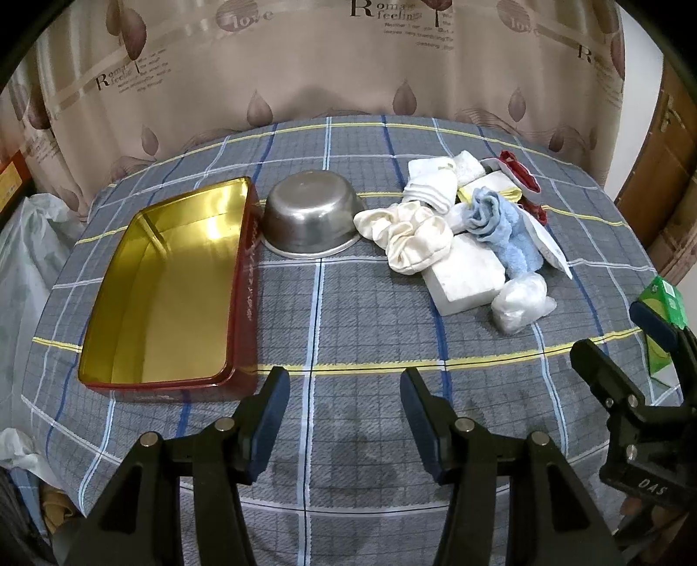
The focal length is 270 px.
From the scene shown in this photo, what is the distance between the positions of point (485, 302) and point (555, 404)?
115 mm

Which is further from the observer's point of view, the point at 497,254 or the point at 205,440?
the point at 497,254

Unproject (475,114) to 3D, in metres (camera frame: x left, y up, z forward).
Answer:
(-0.284, 0.399, 0.419)

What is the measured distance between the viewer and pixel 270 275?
0.25m

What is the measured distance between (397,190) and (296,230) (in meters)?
0.15

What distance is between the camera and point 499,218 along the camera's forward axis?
20.1 cm

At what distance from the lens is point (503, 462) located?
0.198 feet

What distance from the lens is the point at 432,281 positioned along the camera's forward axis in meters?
0.22

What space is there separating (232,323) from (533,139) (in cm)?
72.7

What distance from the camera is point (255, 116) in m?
0.41

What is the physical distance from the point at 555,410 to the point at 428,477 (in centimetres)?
12.5

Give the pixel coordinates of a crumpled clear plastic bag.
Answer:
(521, 301)

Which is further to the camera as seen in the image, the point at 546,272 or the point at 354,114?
the point at 354,114

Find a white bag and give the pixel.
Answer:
[22, 244]

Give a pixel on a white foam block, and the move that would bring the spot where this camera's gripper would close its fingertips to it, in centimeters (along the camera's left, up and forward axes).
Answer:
(466,279), offset (-10.3, 5.2, 7.7)

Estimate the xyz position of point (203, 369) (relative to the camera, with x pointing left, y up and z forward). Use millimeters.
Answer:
(121, -60, 202)

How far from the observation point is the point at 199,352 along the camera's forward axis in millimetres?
211

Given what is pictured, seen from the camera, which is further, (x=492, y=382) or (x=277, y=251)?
(x=277, y=251)

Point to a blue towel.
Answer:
(501, 222)

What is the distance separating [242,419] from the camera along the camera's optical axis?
79 mm

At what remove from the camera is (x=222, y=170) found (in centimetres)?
37.4

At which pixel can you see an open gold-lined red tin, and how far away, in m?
(166, 283), 0.254 m

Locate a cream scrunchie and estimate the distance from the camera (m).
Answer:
(410, 237), 0.221 m
